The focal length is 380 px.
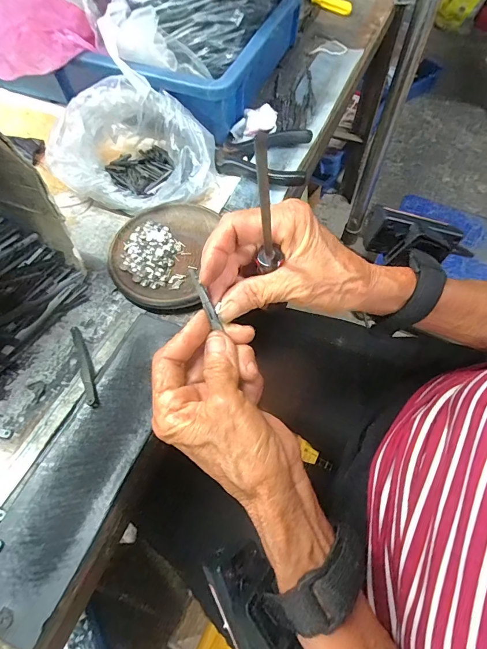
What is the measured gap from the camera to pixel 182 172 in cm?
39.2

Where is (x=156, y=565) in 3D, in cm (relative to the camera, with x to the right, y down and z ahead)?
(-18.4, 50.9, 81.3)

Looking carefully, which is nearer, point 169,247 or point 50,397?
point 50,397

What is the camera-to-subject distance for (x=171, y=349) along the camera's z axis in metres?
0.233

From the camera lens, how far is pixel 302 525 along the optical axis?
20.6 cm

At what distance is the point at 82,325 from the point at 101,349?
0.103 ft

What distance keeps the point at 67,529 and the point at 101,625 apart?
641mm

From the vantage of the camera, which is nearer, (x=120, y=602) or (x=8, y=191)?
(x=8, y=191)

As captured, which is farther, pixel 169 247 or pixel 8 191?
pixel 169 247

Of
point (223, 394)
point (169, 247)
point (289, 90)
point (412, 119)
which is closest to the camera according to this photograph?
point (223, 394)

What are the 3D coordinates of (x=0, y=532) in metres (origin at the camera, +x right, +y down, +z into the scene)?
(-0.151, 0.129, 0.239)

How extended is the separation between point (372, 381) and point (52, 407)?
0.298 m

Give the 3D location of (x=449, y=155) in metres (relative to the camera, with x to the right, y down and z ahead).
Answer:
(0.746, -0.610, 1.390)

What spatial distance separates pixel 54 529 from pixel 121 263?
0.211m

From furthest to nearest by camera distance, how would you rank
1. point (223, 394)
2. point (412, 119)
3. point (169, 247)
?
1. point (412, 119)
2. point (169, 247)
3. point (223, 394)

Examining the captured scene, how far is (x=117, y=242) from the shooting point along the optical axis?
35.3 cm

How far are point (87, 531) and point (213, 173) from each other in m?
0.331

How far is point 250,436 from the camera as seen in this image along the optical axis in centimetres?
20.4

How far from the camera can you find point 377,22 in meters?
0.562

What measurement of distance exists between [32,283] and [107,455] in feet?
0.534

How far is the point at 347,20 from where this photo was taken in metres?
0.572

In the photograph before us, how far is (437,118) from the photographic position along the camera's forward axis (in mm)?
1498

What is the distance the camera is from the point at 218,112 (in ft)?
1.343
